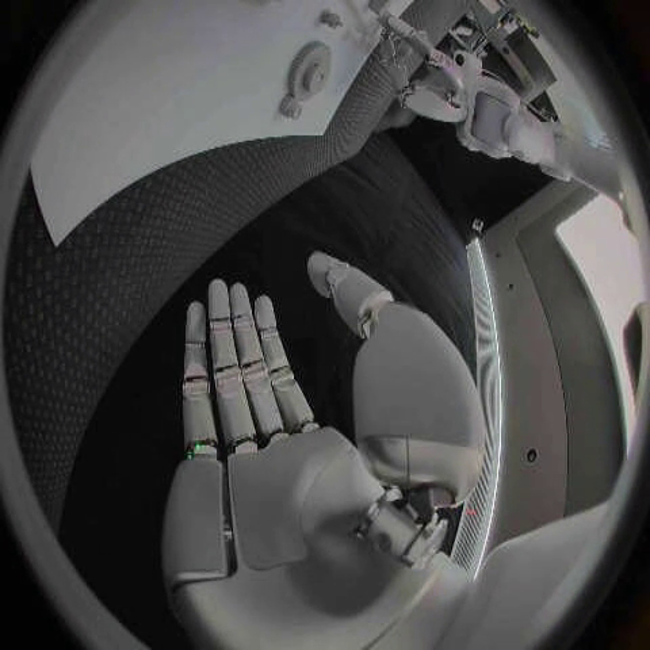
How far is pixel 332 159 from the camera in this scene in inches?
16.93

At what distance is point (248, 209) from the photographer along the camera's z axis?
0.253 meters

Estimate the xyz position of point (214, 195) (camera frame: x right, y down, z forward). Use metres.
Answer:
(-0.117, -0.115, 0.164)

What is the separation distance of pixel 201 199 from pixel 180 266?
0.238 ft

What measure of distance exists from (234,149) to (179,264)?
12.3cm

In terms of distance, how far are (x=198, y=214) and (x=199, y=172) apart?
0.144 ft

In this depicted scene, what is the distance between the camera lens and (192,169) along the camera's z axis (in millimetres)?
114

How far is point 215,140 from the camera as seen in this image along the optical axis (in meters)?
0.112

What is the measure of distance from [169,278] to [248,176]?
14.1 cm

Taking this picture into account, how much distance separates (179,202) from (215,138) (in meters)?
0.057

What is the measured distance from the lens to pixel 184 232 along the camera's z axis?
0.154m

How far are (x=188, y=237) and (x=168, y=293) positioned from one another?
65 millimetres

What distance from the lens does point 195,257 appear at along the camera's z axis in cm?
20.1

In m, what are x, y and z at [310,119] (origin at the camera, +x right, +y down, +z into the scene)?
(-0.014, -0.248, 0.210)

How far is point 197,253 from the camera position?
0.652ft

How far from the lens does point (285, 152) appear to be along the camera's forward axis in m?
0.228

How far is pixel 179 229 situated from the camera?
0.472 ft

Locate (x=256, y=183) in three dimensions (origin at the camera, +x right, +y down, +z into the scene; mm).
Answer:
(-91, -162, 224)
